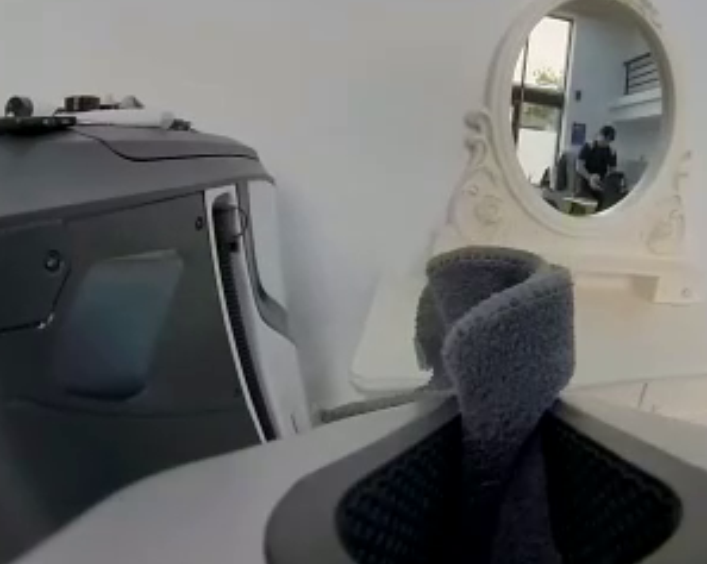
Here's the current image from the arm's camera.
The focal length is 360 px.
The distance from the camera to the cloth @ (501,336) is 7.0 cm.
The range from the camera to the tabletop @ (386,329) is 63.0 cm.
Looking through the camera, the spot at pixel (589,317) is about 65.4 cm away.
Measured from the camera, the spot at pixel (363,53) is 71.7 cm away.
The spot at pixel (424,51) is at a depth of 68.9 cm.
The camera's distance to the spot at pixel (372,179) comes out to 81.2 cm.
